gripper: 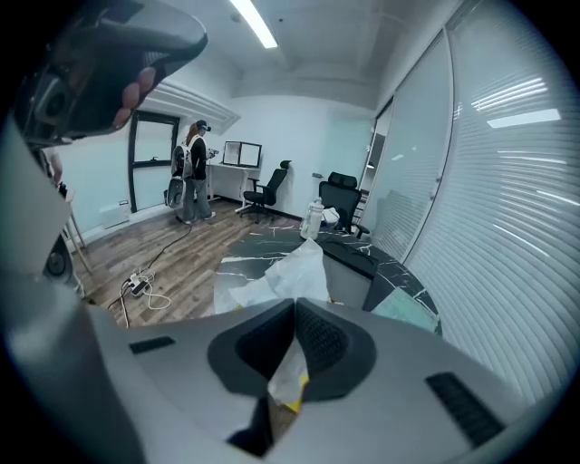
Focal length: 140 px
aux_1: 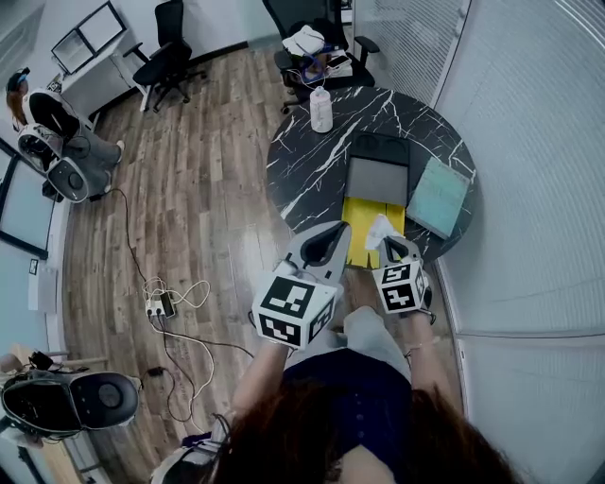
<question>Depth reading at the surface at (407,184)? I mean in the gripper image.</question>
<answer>0.76 meters</answer>
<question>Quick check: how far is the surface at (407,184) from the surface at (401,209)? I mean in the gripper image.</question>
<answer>0.19 meters</answer>
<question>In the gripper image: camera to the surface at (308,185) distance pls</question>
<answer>2.56 meters</answer>
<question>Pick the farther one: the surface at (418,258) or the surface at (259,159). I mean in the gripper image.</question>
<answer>the surface at (259,159)</answer>
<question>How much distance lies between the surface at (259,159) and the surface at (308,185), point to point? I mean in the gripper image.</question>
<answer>1.10 meters</answer>
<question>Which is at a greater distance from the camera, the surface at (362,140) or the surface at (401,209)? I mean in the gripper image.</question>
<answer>the surface at (362,140)</answer>
